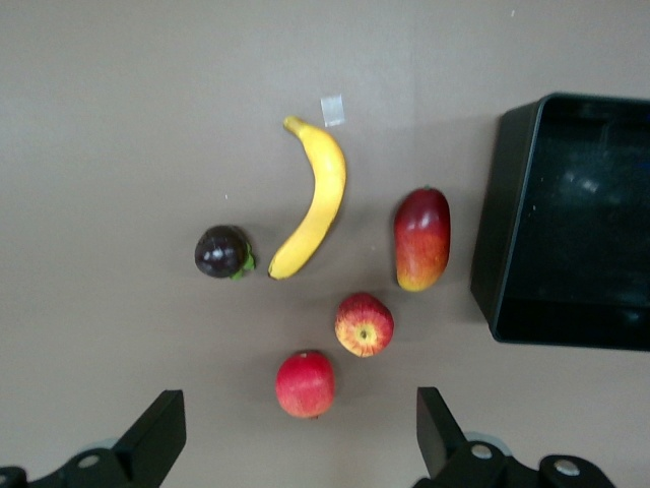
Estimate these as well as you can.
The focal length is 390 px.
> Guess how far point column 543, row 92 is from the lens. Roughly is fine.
About 432mm
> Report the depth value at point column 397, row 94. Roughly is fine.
About 438mm
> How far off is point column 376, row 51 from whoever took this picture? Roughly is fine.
About 428mm
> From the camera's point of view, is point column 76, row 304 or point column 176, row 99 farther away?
Point column 76, row 304
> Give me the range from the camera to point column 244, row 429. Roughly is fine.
About 564mm
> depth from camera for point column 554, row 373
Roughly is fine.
About 520mm
